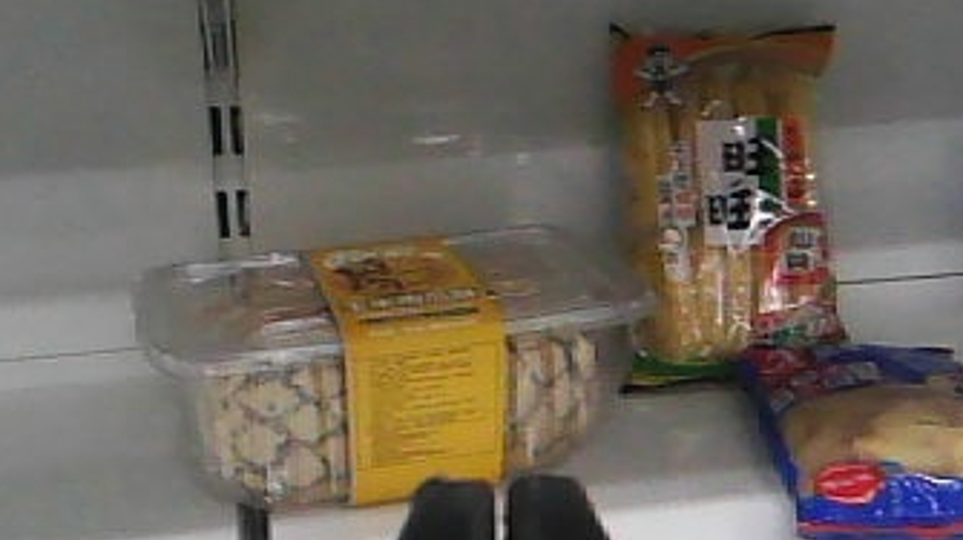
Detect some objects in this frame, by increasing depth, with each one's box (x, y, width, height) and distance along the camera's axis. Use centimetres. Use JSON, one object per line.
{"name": "clear plastic food container", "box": [135, 227, 518, 281], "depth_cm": 62.5}
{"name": "brown snack bag", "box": [612, 26, 233, 359], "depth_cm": 77.7}

